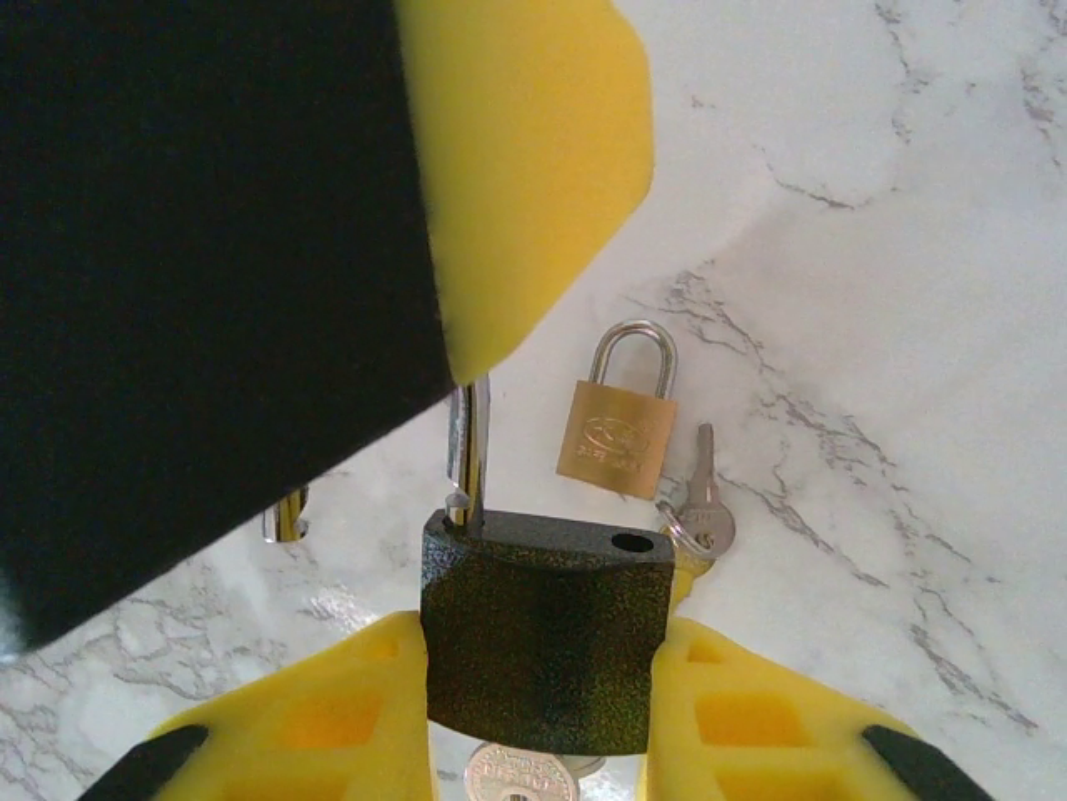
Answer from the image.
Operator: If an editor dragged the two together until they overlapped, respecting occlusion by depth, which of the shackle or the dark lock would stay fully visible?
Robot: the dark lock
Operator: Suppose the lens is sharp at the distance of the dark lock. Is the shackle blurry from being behind the focus or in front of the focus?
Robot: behind the focus
